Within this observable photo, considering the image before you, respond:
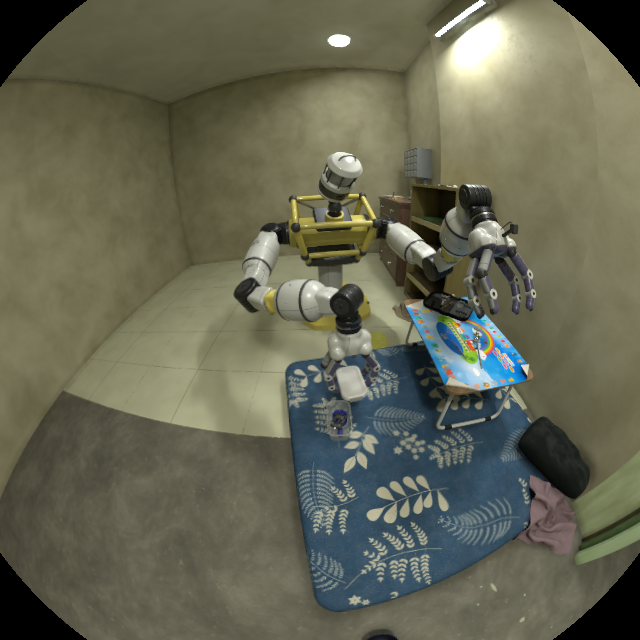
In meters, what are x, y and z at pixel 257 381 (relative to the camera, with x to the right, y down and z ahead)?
(-0.328, 0.322, 1.194)

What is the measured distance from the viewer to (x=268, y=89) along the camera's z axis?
1.844 meters

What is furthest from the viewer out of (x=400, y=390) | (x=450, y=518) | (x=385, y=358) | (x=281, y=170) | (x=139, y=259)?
(x=281, y=170)

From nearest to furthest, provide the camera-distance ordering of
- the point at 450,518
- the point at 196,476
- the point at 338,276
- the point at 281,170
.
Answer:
1. the point at 450,518
2. the point at 196,476
3. the point at 338,276
4. the point at 281,170

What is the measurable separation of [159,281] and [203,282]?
62.2 centimetres

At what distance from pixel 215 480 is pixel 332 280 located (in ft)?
4.362

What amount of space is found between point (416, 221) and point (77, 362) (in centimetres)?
290.0

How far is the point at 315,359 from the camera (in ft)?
3.931

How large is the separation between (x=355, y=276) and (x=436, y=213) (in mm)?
1007

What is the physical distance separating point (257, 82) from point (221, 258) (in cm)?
246.0

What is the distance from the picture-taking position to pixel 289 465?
2.615 feet

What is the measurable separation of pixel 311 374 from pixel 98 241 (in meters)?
2.211

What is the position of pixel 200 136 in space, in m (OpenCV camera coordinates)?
(-1.522, -2.338, 2.133)

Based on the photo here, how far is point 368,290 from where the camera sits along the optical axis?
6.678 feet

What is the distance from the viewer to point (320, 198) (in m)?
1.304

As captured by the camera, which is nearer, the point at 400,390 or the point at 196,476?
the point at 196,476

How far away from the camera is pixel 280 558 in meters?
0.481

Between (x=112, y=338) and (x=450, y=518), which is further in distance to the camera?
(x=112, y=338)

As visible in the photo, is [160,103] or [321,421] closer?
[321,421]

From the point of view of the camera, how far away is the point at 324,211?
50.25 inches

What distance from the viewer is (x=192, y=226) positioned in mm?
2804

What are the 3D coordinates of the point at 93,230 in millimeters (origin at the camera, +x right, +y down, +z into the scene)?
(-2012, -795, 1325)

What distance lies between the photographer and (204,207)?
2.670m
